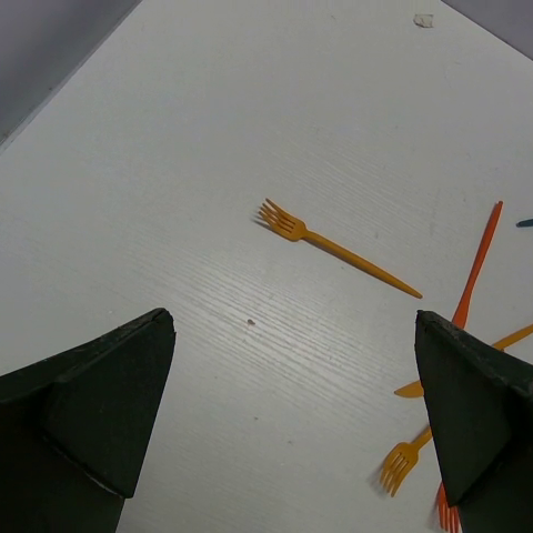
[INFO] fingertip-to-orange handle at (312, 238) lateral offset (centimetres; use signs: + is right): +0.8
[INFO] forward distance from the fingertips along the gripper's pointing direction to the orange utensil at (288, 227) (centimetres): 20.8
[INFO] the orange utensil at (288, 227) lateral offset from jaws (centimetres; count right as positive): -1.5
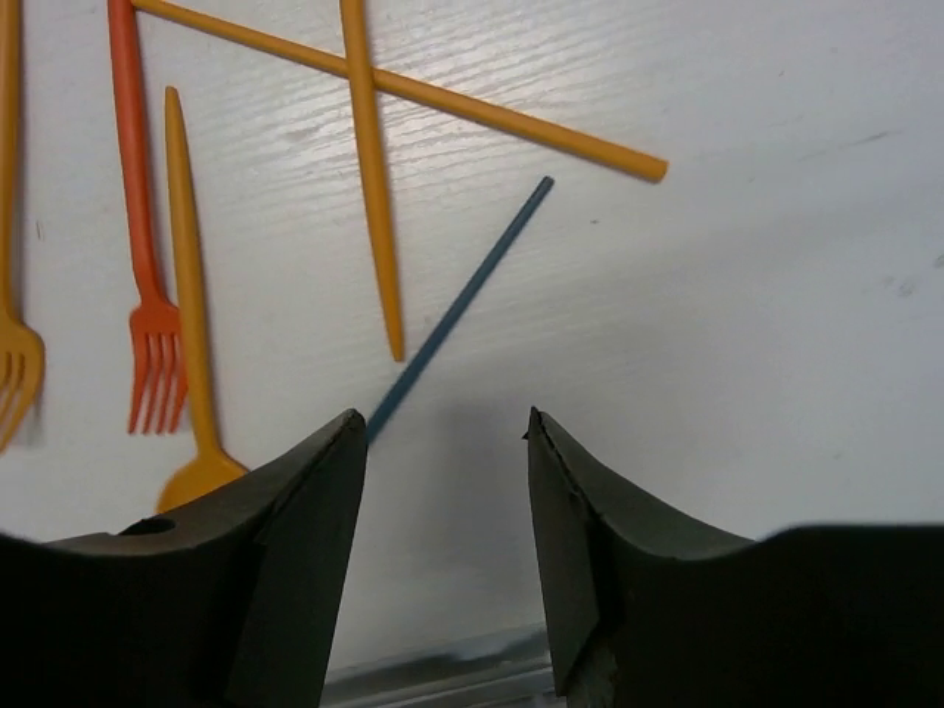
[INFO] fingertip-to-thin orange utensil at (211, 471) lateral offset (centimetres; use signs: + is right): -9.4
[INFO] forward distance from the fingertips along the gripper's pointing direction to the thin orange utensil at (211, 471) (centimetres): 2.5
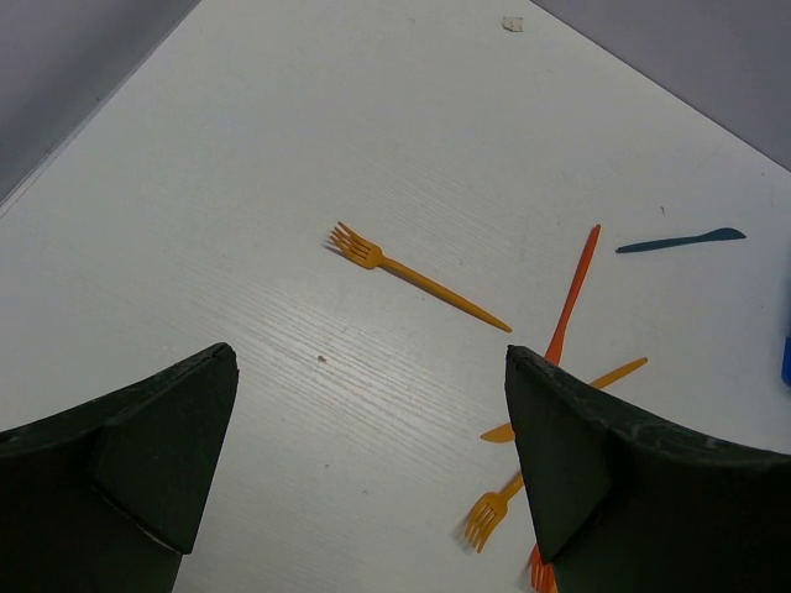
[INFO] fingertip-to-fork at (366, 253) lateral offset (centimetres; positive means right): -1.3
[INFO] forward distance from the fingertips along the gripper's pointing direction to the fork at (366, 253) (centimetres): 20.9
